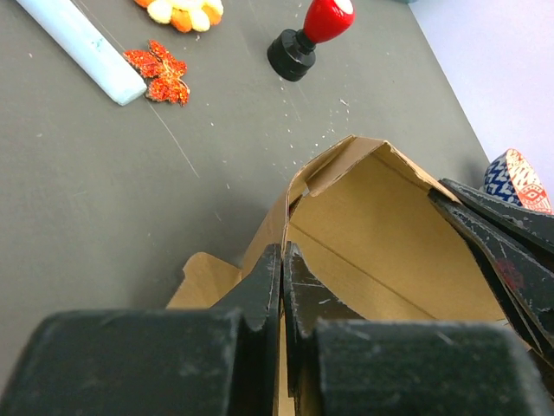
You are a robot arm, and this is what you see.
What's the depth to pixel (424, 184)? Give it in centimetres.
I'd estimate 17.5 centimetres.
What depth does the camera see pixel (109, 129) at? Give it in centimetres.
Maybe 19.5 centimetres.
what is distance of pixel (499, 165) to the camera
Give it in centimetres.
Estimated at 44.0 centimetres.
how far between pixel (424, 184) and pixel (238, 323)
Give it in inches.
Approximately 6.3 inches.
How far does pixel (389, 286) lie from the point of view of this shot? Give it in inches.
9.4 inches.
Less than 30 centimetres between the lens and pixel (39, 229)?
yes
